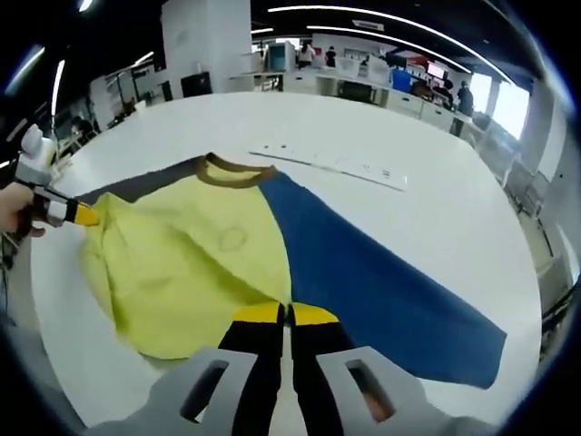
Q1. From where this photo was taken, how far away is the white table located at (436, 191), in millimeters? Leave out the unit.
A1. 274

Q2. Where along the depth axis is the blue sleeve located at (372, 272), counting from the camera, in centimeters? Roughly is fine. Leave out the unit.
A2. 17

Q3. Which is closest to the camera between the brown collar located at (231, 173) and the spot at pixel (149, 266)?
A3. spot at pixel (149, 266)

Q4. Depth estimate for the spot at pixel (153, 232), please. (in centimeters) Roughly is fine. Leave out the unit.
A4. 21

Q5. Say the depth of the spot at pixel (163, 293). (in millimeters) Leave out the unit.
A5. 154

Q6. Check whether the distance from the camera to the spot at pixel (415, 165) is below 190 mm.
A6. no

